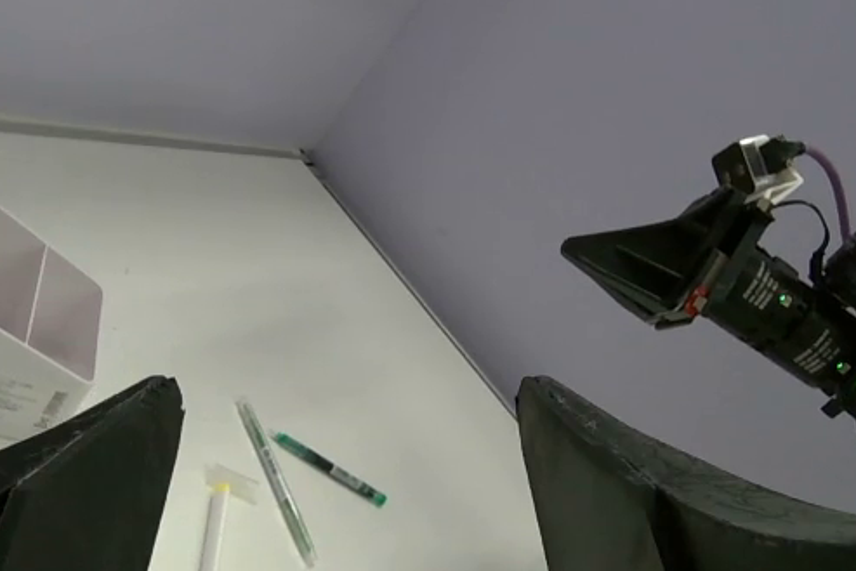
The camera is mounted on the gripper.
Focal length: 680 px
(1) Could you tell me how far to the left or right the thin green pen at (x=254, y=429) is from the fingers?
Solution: 93 millimetres to the left
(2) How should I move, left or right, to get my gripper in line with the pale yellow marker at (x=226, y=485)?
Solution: left
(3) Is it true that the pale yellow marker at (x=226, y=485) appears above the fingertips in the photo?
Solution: no
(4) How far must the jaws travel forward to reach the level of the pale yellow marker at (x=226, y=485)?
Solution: approximately 142 millimetres
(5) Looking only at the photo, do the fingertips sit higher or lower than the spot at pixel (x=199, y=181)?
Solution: lower
